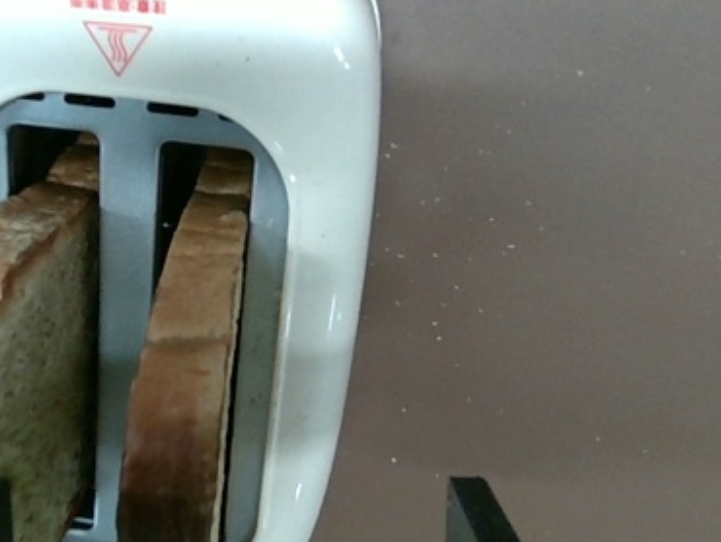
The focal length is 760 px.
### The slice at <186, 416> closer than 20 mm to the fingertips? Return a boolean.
false

